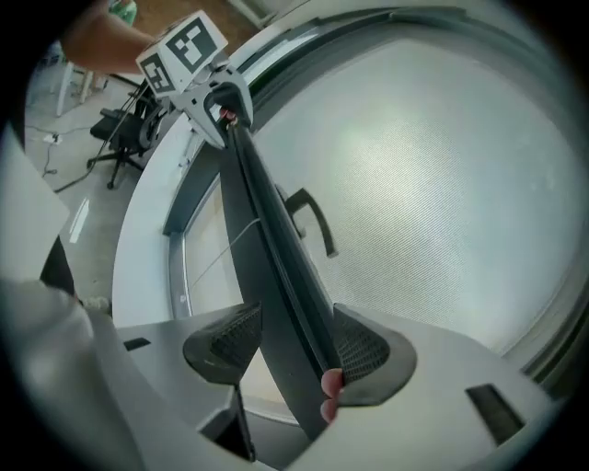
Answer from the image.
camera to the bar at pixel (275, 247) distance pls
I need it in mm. 171
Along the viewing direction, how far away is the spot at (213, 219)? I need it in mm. 499
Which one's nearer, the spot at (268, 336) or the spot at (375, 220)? spot at (268, 336)
